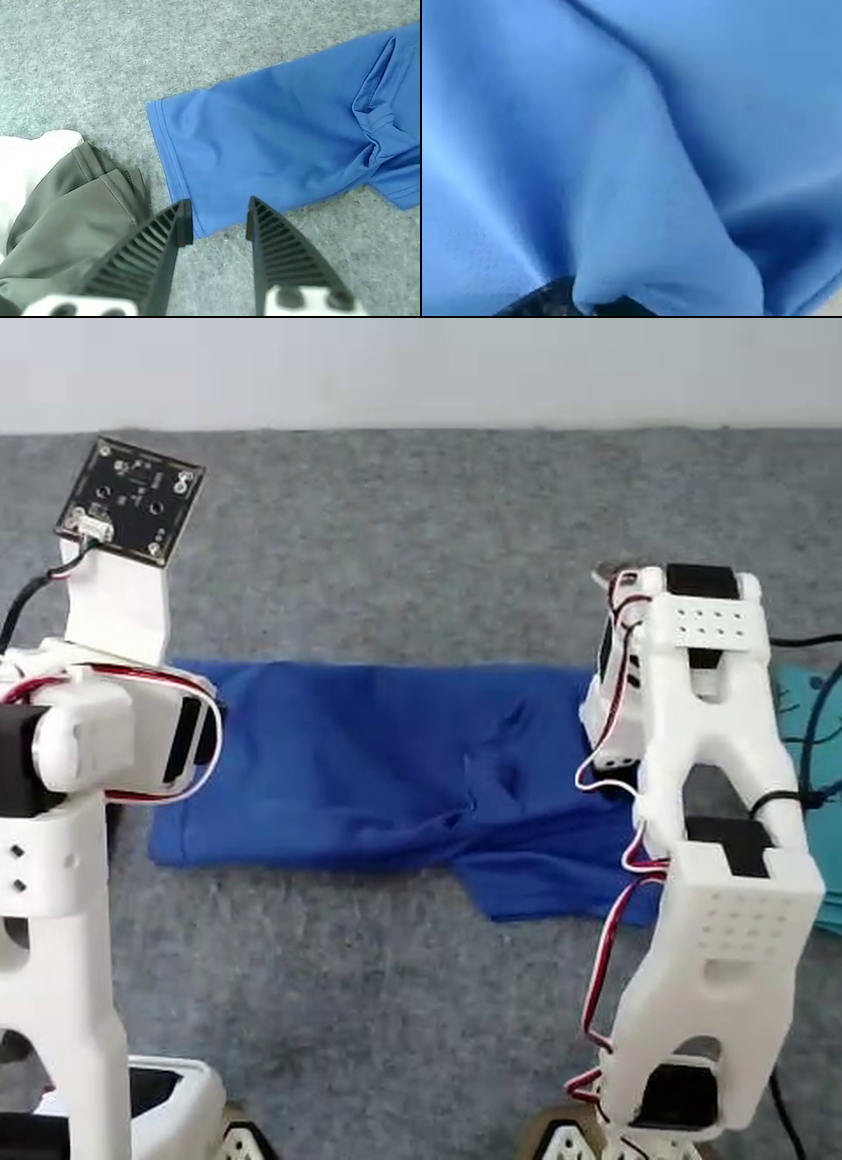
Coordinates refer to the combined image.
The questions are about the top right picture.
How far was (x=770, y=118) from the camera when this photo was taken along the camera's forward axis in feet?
0.381

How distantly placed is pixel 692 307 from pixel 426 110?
0.225 ft

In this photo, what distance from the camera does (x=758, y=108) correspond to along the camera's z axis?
116 mm

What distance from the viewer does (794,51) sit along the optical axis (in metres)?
0.110

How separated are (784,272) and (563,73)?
62 mm

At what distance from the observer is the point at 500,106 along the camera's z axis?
122 millimetres

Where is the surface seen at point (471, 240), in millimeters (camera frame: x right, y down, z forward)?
(-37, 19, 137)

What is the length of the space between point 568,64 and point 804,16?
0.142ft

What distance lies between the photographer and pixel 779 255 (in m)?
0.130

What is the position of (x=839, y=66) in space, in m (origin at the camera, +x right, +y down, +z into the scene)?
(0.037, -0.016, 0.110)

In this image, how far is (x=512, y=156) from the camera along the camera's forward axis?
127 mm

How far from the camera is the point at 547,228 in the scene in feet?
0.436

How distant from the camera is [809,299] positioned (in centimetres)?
12.9

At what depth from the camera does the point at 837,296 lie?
14.7cm

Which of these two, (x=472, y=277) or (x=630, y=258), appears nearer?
(x=630, y=258)

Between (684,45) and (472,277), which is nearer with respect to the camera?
(684,45)

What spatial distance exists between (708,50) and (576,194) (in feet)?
0.133

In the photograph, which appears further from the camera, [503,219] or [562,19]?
[503,219]

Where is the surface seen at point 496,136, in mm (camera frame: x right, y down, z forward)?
(-28, -4, 124)
